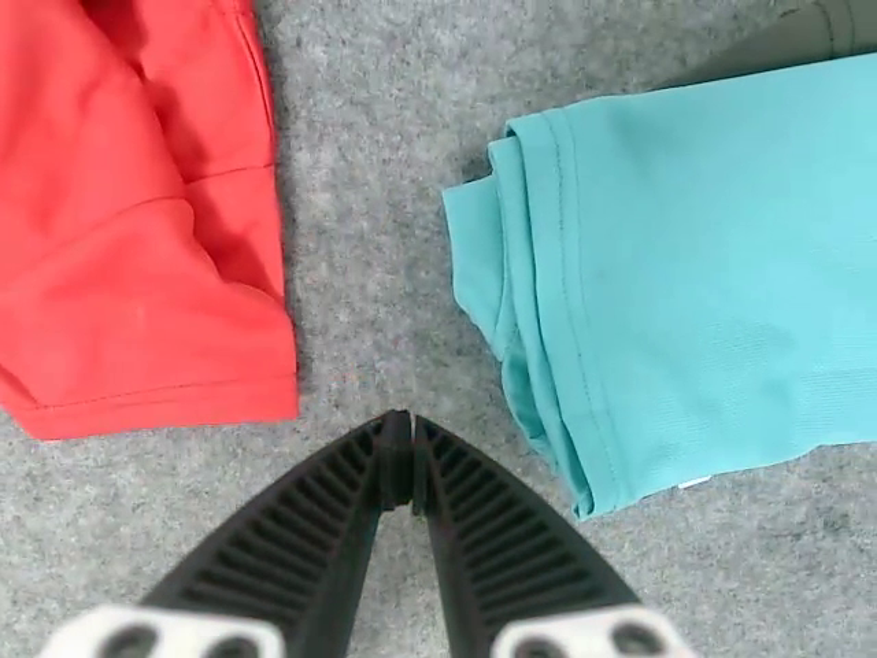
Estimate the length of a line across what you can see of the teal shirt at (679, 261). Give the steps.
Actual span ≈ 14.1 cm
Edge pixels: (652, 92), (713, 473)
Span in the image = √((713 - 652)² + (473 - 92)²) = 386 px
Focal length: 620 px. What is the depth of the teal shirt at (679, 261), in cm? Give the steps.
Distance from the camera = focal length × actual span / span in the image = 620 × 14.1 / 386 = 22.6 cm
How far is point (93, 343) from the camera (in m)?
0.237
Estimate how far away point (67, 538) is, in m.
0.264
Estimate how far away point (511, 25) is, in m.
0.237
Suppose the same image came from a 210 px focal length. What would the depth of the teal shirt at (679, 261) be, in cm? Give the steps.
Distance from the camera = focal length × actual span / span in the image = 210 × 14.1 / 386 = 7.7 cm
